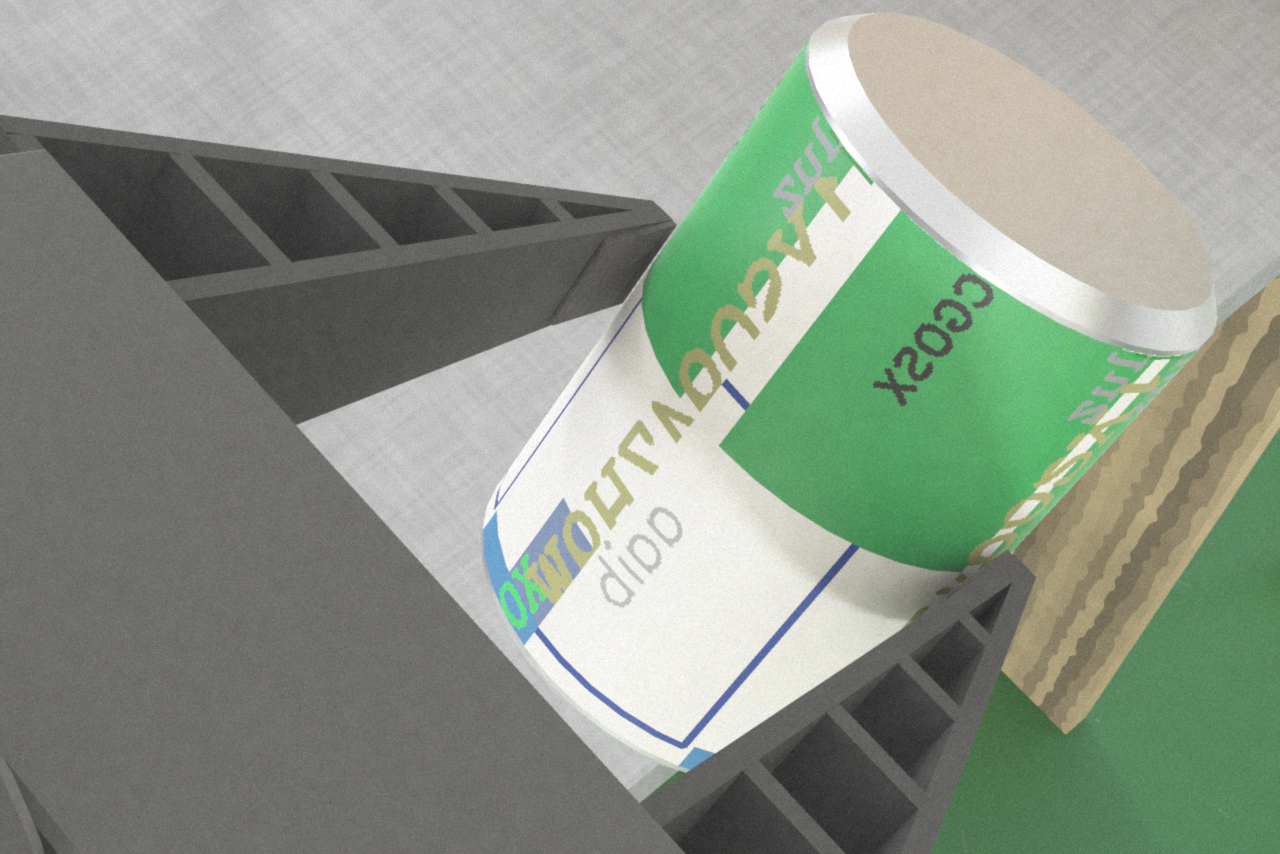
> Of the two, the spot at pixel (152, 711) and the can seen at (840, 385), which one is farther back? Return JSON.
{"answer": "can seen at (840, 385)"}
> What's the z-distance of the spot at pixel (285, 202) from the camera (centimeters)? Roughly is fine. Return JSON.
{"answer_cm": 27}
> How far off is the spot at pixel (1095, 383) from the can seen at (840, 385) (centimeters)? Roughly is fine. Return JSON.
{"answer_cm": 4}
